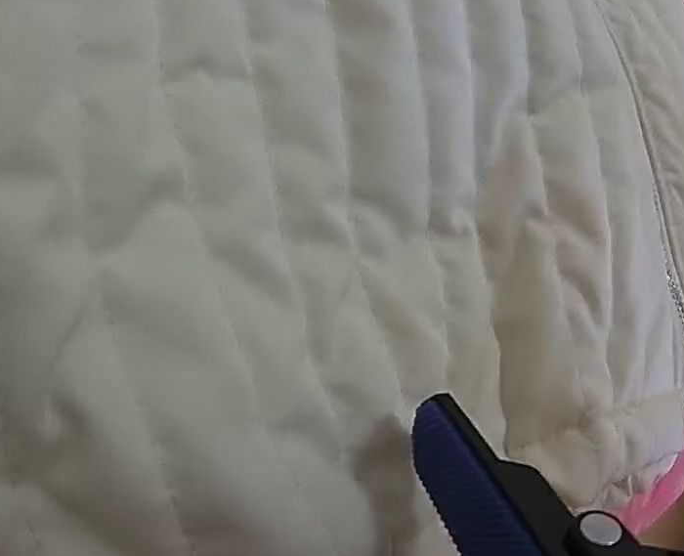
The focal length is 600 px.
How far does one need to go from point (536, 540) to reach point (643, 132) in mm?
154

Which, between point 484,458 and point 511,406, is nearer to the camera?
point 484,458

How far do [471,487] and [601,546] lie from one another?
2.7 centimetres

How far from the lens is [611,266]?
0.162m

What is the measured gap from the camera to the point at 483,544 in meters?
0.087

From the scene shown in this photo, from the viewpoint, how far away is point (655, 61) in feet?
0.652

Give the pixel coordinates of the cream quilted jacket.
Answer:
[182, 128]

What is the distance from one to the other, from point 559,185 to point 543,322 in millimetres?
38

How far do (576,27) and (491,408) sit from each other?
115 millimetres

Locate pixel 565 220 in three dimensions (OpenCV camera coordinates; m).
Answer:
(0.063, -0.015, 0.160)

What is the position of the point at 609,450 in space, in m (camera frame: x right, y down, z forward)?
(0.075, 0.046, 0.147)

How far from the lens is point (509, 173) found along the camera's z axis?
156 mm

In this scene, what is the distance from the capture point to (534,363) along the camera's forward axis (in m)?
0.148

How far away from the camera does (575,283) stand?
15.6 centimetres

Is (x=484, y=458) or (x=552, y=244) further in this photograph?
(x=552, y=244)

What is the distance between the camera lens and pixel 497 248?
0.501ft

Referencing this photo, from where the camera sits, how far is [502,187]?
6.09 inches
